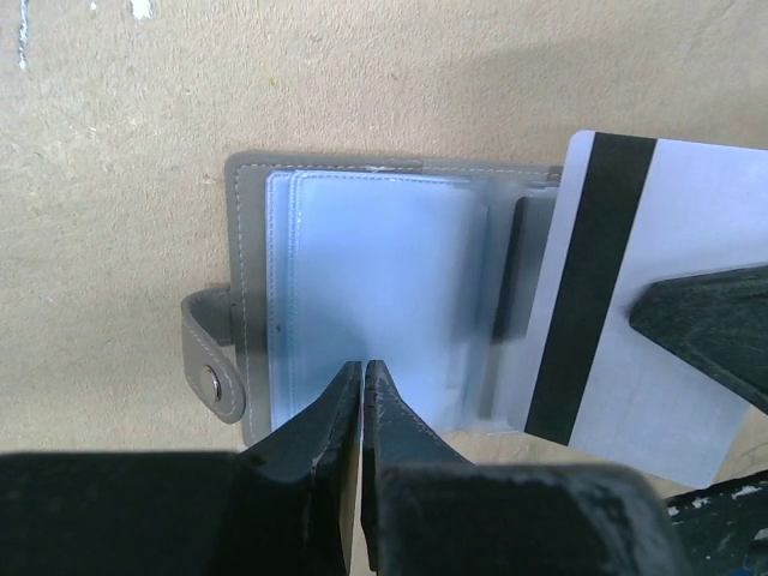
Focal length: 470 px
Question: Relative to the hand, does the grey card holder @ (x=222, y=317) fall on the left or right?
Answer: left

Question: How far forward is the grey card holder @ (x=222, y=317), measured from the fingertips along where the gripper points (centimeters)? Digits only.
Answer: 1.3

